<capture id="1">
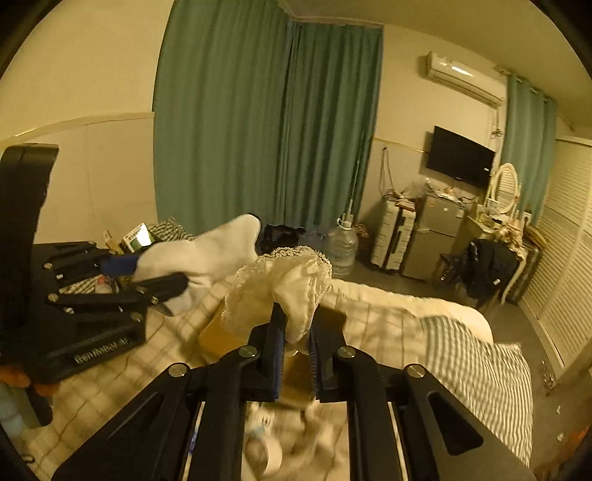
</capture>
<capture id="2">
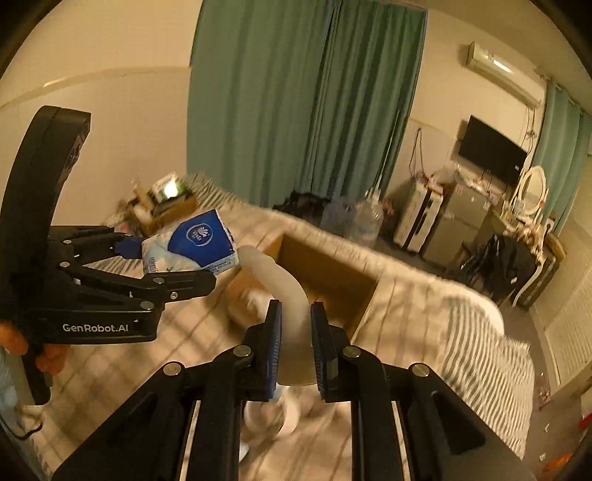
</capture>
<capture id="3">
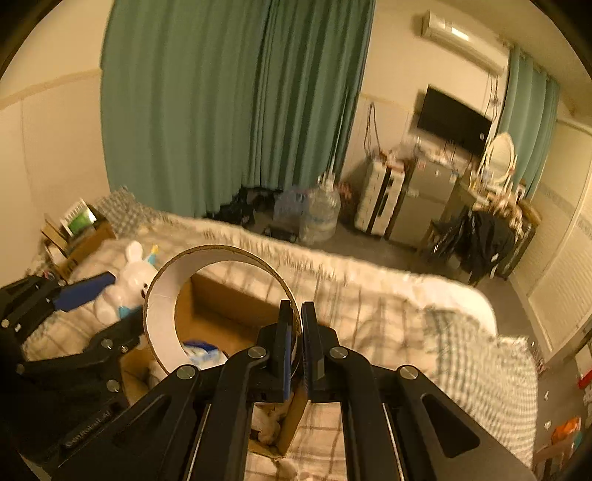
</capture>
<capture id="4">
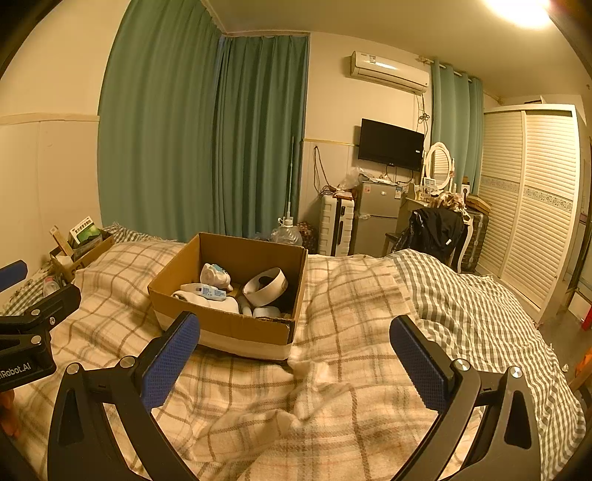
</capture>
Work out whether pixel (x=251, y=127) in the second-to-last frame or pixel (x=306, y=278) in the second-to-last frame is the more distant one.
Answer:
pixel (x=251, y=127) in the second-to-last frame
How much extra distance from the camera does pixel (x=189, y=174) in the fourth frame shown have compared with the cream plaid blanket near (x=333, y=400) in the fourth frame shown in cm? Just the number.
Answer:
147
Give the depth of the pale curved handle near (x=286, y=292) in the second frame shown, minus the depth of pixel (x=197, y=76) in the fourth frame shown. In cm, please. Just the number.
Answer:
-123
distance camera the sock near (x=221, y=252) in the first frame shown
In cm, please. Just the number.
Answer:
19
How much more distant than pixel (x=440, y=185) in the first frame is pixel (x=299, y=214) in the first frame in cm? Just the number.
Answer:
65
